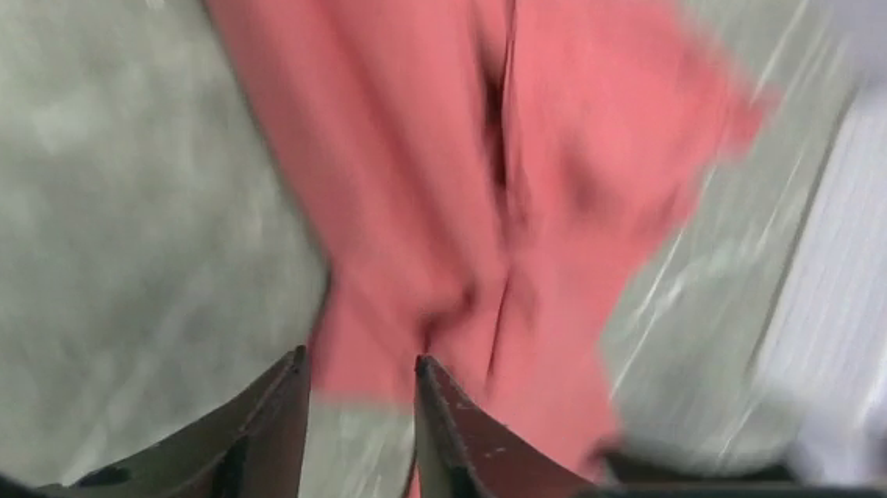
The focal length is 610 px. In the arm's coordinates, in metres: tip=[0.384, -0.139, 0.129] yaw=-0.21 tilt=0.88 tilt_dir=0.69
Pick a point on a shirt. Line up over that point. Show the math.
Shirt: at (419, 150)
Where the gripper would land: (190, 282)
Gap right in the picture ≈ 0.082 m
Gap up in the picture ≈ 0.052 m
Picture right, in the arm's axes = (cos(yaw), sin(yaw)) = (cos(-0.21), sin(-0.21)) = (0.978, -0.208)
Picture up, in the arm's axes = (-sin(yaw), cos(yaw)) = (0.208, 0.978)
Move = gap right × picture right + gap up × picture up = 0.082 × (0.978, -0.208) + 0.052 × (0.208, 0.978) = (0.091, 0.034) m
Goal = tip + move = (0.384, -0.139) + (0.091, 0.034) = (0.475, -0.105) m
Length of the move = √(0.091² + 0.034²) = 0.097 m
Lined up before moving (within 0.02 m)? 0.097 ≥ 0.02, so no
